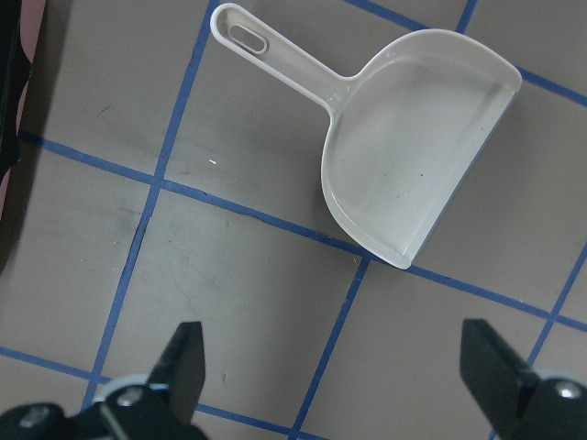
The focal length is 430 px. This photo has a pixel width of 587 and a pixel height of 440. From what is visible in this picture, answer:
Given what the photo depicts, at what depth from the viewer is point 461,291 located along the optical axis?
489mm

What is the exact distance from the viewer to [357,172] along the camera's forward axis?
45.3 centimetres

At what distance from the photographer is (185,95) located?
0.428 m

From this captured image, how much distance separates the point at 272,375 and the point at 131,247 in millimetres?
214

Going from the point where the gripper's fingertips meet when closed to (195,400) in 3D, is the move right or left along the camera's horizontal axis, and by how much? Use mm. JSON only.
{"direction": "left", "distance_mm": 44}

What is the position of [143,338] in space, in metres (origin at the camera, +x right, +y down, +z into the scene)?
(-0.174, 0.133, 0.474)

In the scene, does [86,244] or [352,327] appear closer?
[86,244]

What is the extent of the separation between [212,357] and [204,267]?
106mm

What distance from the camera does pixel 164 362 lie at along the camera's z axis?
0.113m

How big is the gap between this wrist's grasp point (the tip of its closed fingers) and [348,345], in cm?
35.3

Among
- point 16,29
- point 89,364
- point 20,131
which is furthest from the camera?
point 89,364

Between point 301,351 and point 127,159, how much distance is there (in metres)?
0.282

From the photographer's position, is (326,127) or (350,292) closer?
(326,127)

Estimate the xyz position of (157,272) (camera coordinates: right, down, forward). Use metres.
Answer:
(-0.154, 0.058, 0.460)

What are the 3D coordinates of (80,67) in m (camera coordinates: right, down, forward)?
(-0.214, -0.147, 0.415)

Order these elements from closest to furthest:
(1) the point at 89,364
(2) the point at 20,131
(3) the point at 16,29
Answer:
(3) the point at 16,29, (2) the point at 20,131, (1) the point at 89,364

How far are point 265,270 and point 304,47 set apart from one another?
235 millimetres

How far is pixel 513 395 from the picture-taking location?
0.355 ft

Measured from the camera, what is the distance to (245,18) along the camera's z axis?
0.358 metres

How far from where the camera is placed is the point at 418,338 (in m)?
0.497

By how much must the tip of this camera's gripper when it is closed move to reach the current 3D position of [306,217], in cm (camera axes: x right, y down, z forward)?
(-0.5, -4.0, 30.1)

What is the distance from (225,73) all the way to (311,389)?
14.26 inches

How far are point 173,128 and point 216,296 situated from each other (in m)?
0.184

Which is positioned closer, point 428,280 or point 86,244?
point 86,244

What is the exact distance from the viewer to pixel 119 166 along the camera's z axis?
0.436 metres

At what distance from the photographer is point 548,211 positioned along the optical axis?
0.477 metres

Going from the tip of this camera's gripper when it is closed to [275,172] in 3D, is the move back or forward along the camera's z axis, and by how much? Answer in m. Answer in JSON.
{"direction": "forward", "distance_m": 0.290}
